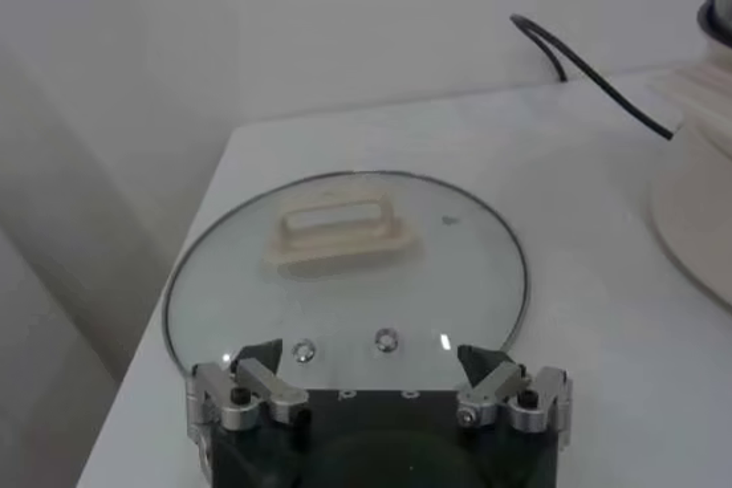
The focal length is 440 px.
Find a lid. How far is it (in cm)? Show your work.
Pixel: (362, 267)
Edges: (170, 280), (527, 280)
Apparent span = 527 - 170 = 357 px
Physical span ≈ 28.0 cm
Depth = focal length × physical span / apparent span = 440 × 28.0 / 357 = 34.5 cm
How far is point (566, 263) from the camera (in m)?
0.33
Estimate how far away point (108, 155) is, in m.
0.62
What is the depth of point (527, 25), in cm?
48.1
